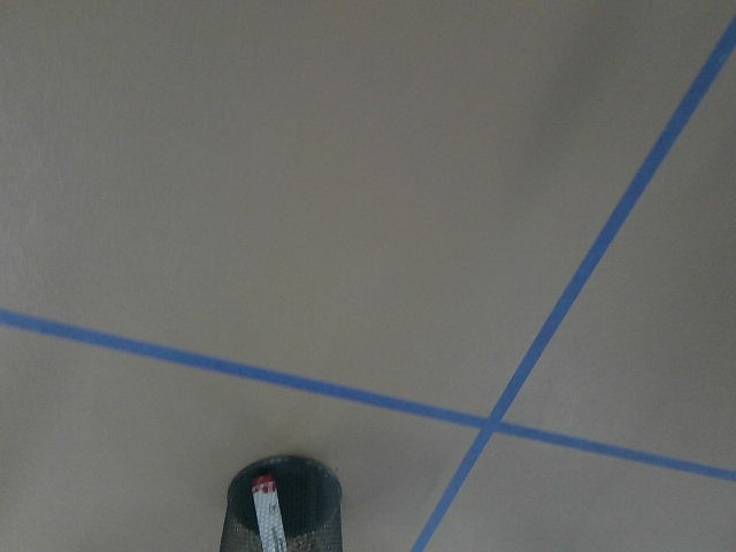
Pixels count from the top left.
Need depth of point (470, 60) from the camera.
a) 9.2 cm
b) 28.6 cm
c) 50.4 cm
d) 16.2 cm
b
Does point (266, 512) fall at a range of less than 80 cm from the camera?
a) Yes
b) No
a
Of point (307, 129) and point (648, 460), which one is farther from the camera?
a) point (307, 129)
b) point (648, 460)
b
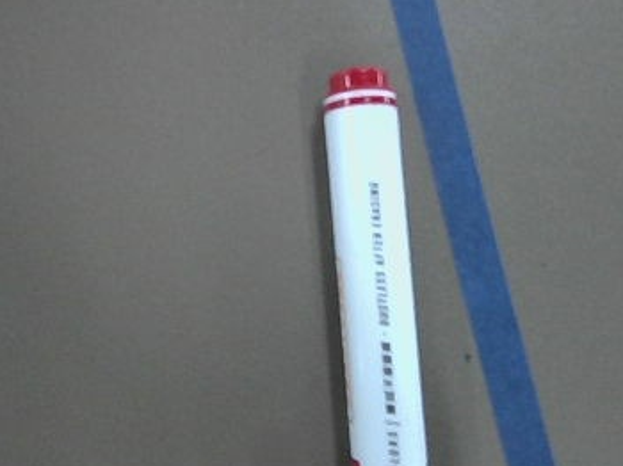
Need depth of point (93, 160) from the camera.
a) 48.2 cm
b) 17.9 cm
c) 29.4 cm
b
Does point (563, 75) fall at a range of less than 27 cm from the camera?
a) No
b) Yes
b
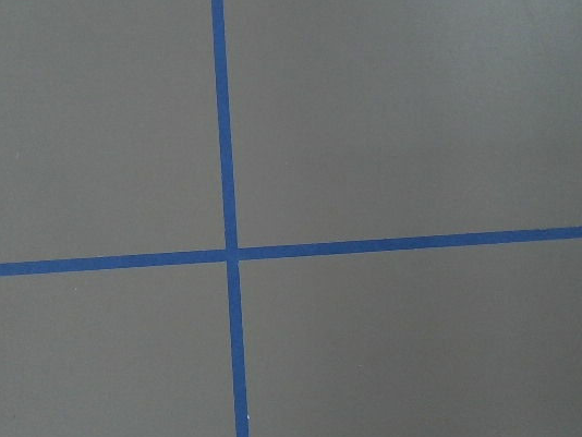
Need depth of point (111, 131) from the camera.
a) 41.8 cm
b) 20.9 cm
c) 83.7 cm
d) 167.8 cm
a
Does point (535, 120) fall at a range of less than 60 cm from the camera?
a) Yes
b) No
a
